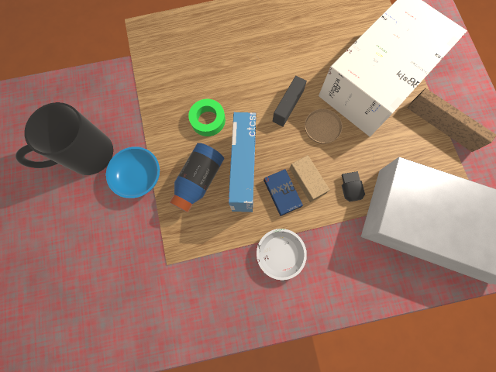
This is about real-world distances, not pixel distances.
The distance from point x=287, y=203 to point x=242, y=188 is 0.086 m.
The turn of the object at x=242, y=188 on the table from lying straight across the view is 88°.
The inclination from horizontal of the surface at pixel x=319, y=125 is 0°.
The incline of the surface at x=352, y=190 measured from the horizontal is 2°.
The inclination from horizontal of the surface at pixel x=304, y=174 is 1°.
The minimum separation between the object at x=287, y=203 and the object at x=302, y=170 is 0.009 m.
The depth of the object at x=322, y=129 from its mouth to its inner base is 0.007 m.
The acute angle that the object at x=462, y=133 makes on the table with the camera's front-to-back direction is 47°.
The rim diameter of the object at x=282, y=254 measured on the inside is 0.063 m.
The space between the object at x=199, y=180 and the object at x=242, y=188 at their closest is 0.014 m.
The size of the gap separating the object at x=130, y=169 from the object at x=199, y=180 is 0.027 m.
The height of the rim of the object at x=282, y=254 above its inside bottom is 0.013 m.
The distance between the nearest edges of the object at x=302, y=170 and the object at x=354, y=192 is 0.025 m.
